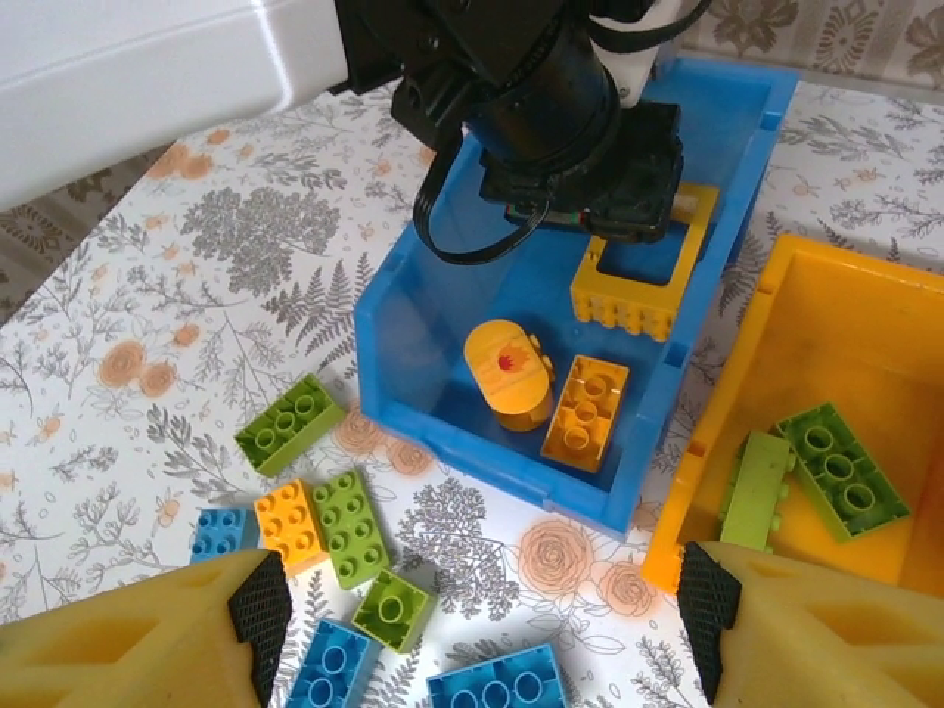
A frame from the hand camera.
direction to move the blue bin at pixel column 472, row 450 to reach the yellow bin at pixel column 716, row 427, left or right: right
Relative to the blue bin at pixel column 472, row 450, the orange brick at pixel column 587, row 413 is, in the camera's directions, 65 millimeters to the right, 15 millimeters up and 33 millimeters forward.
